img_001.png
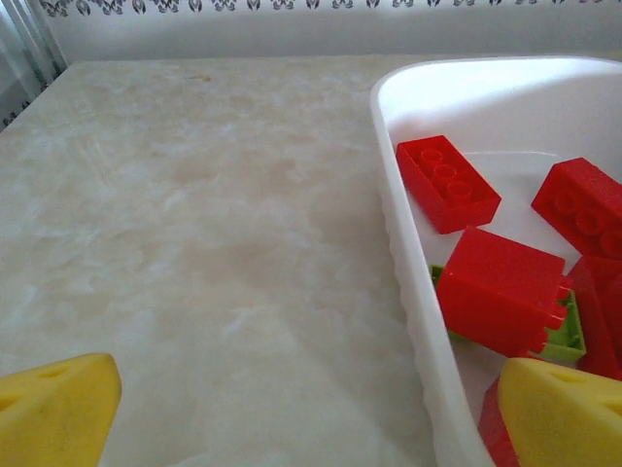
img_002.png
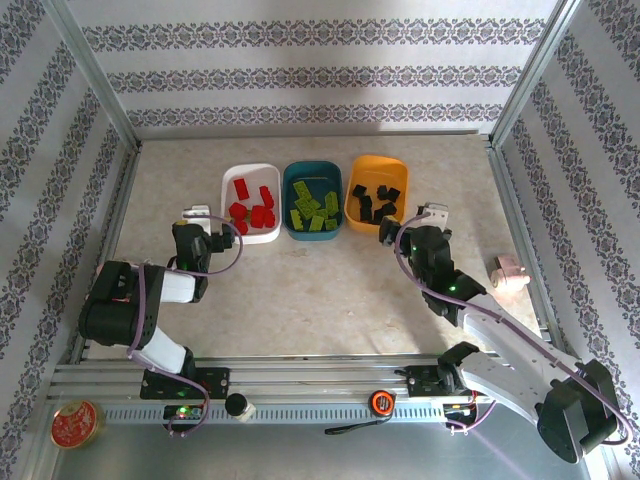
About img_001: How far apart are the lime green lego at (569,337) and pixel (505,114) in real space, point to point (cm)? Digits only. 14.4
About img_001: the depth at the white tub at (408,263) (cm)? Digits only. 13.0
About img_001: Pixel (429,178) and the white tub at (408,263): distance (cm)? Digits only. 11.3
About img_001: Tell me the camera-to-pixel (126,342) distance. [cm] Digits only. 18.2
